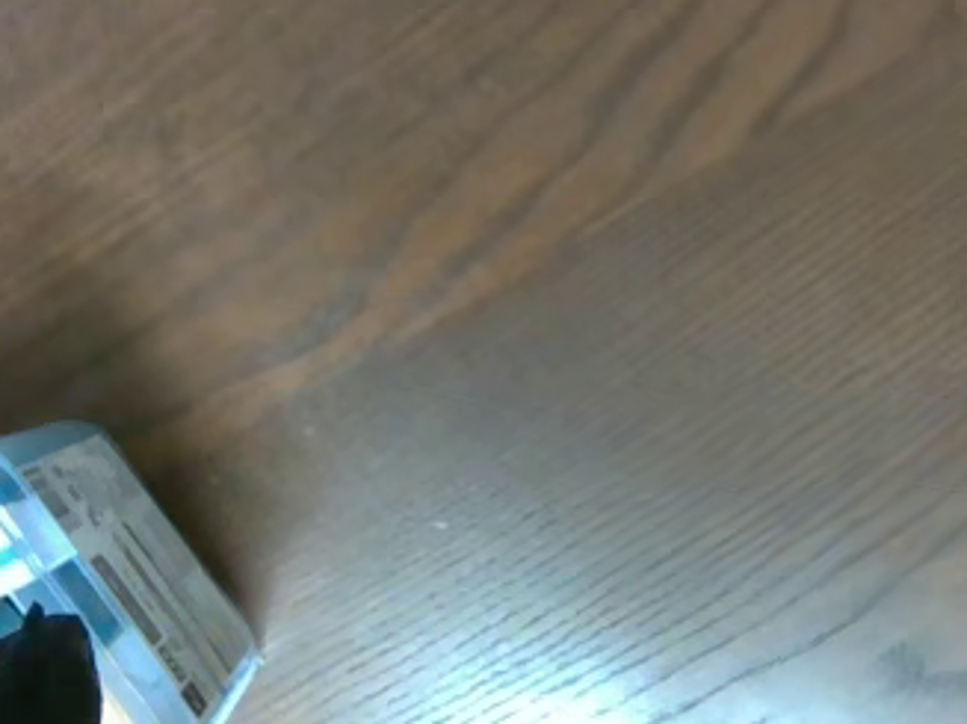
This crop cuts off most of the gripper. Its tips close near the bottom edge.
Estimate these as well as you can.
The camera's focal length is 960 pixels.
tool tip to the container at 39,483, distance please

23.8 centimetres

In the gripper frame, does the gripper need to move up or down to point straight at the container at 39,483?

down

